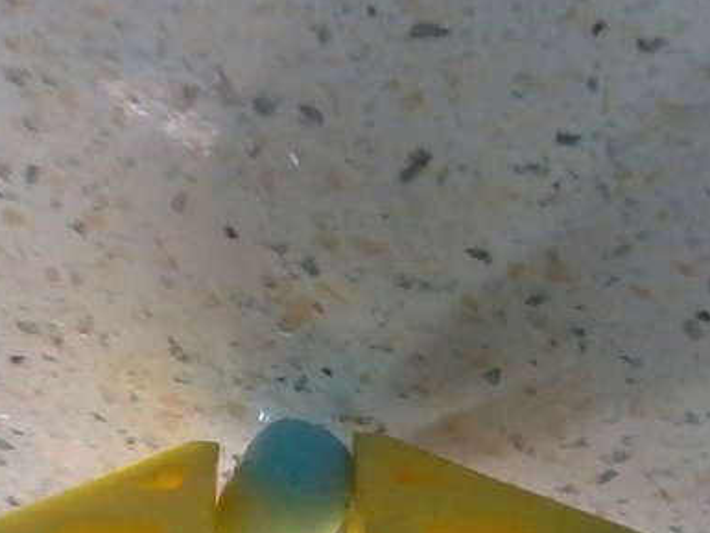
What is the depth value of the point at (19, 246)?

9.0 cm.

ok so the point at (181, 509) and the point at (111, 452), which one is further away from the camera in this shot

The point at (111, 452).

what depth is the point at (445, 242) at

8.1 cm.

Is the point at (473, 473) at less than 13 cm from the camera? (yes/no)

Yes.

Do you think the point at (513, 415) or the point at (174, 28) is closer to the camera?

The point at (174, 28).

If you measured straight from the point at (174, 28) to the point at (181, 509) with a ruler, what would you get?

4.9 cm.

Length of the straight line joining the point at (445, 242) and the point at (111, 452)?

6.3 cm.

